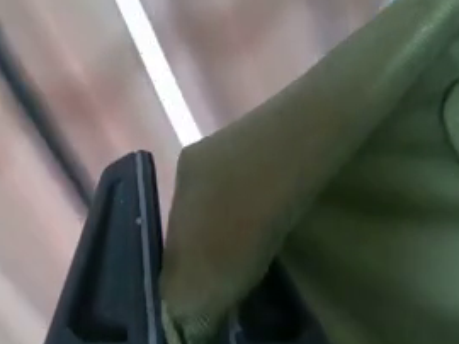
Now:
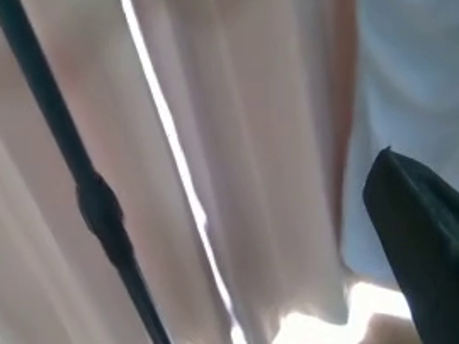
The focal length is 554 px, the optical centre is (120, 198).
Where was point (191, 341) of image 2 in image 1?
out of view
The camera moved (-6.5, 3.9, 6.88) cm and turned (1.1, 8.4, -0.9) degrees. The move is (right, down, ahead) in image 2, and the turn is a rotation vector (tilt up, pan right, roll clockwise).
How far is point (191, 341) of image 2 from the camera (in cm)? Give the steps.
Match in image 1: out of view, so can't triangulate
Depth ≈ 98.8 cm
